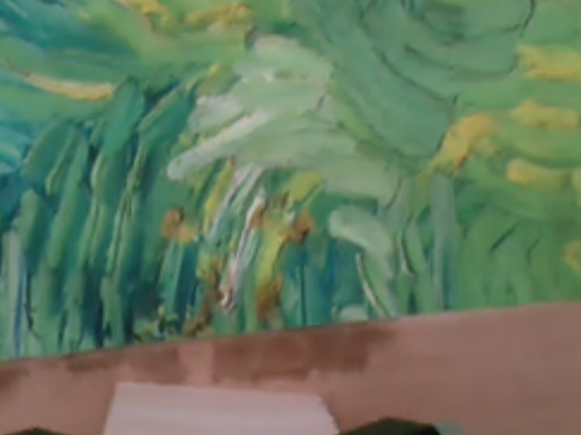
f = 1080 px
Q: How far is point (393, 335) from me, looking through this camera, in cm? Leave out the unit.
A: 33
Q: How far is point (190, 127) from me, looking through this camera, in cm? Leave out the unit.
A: 33
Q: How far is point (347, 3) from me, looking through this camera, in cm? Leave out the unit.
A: 33
